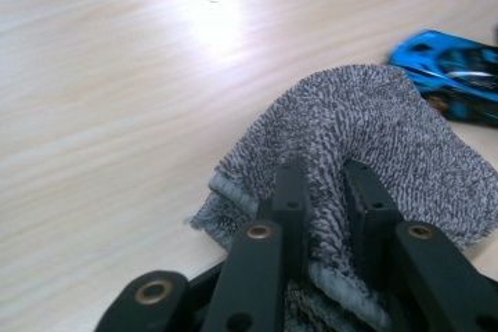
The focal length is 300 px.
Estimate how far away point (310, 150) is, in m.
0.092
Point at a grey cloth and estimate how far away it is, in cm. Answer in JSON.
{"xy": [354, 114], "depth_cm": 10.1}
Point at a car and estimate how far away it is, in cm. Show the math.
Pixel: (458, 69)
Edges: (483, 123), (492, 46)
Apparent span = √((492 - 483)² + (123 - 46)²) = 78 px
Physical span ≈ 5.4 cm
Distance = focal length · physical span / apparent span = 300 · 5.4 / 78 = 20.8 cm
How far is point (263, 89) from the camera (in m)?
0.211
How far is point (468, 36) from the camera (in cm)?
26.8
